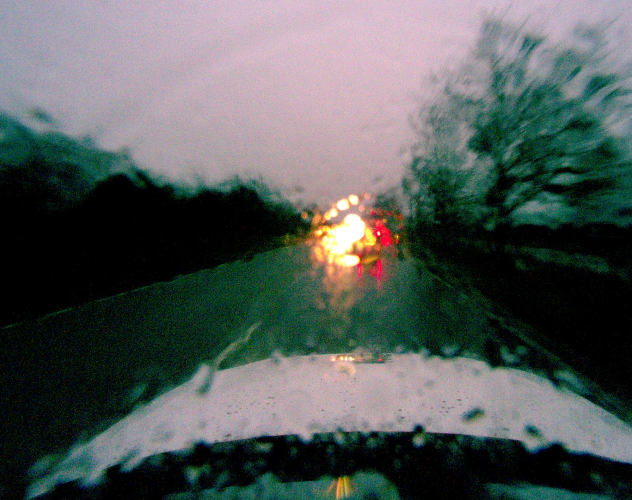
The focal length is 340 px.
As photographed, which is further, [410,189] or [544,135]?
[410,189]

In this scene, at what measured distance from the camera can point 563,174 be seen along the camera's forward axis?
39.6 feet

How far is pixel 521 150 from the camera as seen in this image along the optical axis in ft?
39.8

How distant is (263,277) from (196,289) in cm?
211

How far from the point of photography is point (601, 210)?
881 centimetres

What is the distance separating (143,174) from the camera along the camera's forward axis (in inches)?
686

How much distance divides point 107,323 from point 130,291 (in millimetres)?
2877

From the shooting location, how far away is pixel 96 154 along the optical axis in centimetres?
1498

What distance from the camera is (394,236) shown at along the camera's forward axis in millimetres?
28561

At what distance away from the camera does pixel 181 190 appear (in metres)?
21.3

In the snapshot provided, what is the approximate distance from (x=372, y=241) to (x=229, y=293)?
12122 millimetres

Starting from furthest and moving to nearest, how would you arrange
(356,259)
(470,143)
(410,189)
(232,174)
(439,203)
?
(410,189)
(232,174)
(439,203)
(356,259)
(470,143)

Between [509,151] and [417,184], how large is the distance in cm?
2515

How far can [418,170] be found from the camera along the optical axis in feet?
87.0

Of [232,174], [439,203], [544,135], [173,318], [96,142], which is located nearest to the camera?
[173,318]

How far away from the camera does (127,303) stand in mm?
7630

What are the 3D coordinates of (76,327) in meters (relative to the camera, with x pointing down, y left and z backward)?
(1.14, 3.64, -5.91)

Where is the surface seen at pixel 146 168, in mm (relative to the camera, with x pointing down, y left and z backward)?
(-3971, 8082, -17507)

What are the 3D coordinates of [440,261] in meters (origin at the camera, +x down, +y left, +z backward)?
(0.47, -5.16, -13.63)

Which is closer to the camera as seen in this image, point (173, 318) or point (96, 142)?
point (173, 318)

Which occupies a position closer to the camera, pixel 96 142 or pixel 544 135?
pixel 544 135

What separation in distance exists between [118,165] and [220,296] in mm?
11340

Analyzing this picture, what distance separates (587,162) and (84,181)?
18.8 meters
